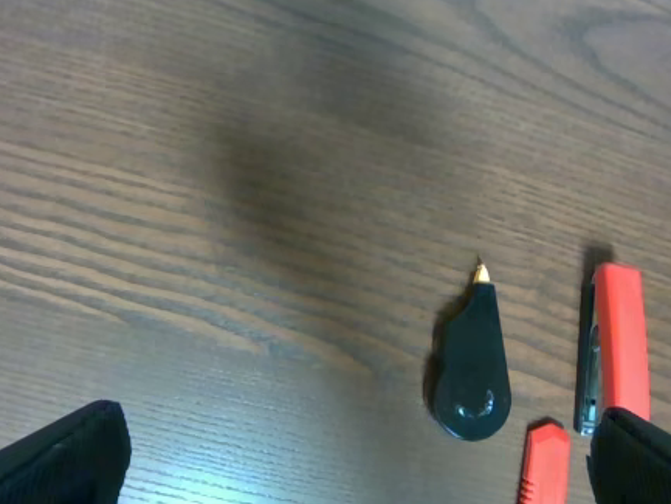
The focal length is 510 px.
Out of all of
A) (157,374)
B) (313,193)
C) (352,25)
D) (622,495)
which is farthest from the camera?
(352,25)

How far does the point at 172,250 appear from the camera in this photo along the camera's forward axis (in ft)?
0.936

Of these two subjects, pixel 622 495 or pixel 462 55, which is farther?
pixel 462 55

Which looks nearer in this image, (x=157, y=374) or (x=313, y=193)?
(x=157, y=374)

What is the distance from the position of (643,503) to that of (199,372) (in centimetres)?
23.5

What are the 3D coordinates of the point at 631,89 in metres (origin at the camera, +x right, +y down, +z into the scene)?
(0.206, -0.113, 0.339)

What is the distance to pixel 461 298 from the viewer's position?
300 millimetres

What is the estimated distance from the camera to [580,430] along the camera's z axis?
29.5 cm

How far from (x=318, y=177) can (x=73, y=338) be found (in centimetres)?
16.0

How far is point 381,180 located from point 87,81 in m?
0.180

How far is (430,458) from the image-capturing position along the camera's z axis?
28.4 cm

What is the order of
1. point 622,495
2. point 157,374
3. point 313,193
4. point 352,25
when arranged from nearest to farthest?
point 622,495
point 157,374
point 313,193
point 352,25

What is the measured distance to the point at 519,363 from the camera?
0.978ft

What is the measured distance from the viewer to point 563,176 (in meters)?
0.322

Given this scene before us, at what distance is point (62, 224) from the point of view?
0.280 m

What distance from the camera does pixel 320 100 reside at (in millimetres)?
310

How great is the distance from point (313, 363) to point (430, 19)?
0.233m

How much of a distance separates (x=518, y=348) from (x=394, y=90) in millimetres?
177

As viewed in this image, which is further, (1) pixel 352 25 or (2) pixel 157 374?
(1) pixel 352 25

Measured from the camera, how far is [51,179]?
284 millimetres

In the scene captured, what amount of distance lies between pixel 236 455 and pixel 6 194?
0.189 m

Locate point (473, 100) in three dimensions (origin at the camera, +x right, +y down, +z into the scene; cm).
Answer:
(9.0, -9.8, 32.3)

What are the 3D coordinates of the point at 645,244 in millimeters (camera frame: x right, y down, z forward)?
(204, -5, 321)
